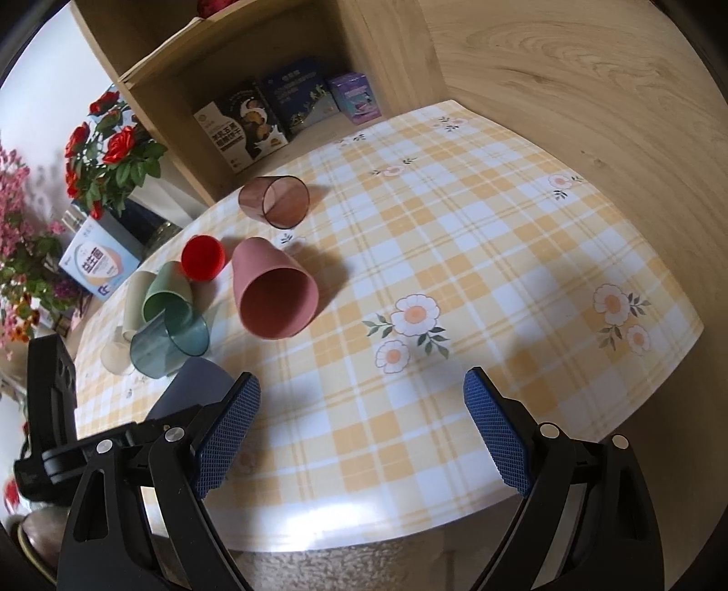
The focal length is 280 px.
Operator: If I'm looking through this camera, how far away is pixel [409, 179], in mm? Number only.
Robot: 328
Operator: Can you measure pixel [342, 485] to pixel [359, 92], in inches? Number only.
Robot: 26.5
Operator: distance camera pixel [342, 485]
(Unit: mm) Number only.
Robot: 168
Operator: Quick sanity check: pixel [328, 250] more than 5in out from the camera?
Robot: Yes
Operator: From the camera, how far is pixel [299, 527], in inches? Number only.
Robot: 6.1
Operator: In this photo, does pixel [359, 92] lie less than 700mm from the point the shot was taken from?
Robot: Yes
